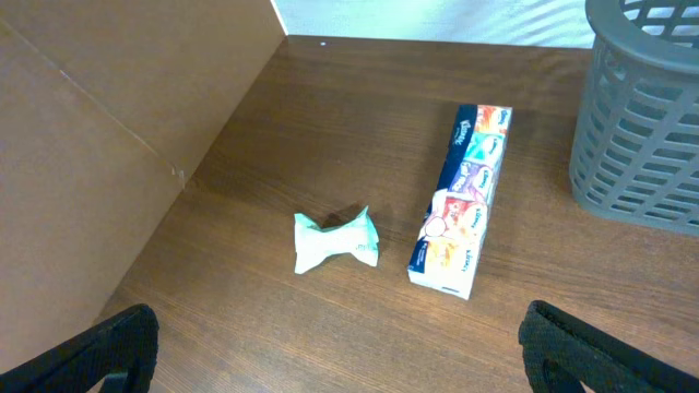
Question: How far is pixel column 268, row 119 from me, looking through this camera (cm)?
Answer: Maybe 69.3 centimeters.

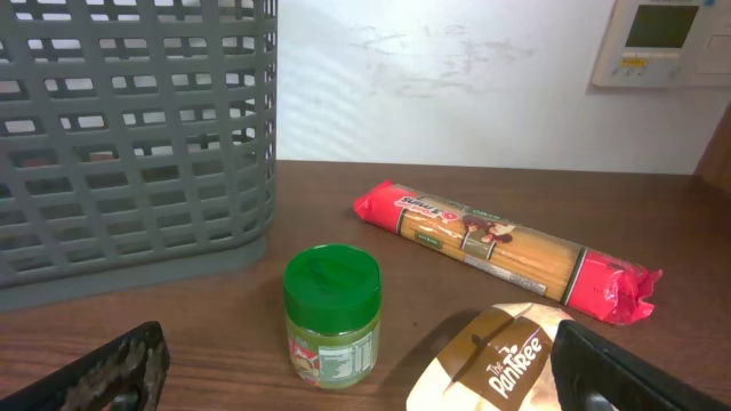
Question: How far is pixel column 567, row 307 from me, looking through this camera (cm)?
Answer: Maybe 34.1 centimeters.

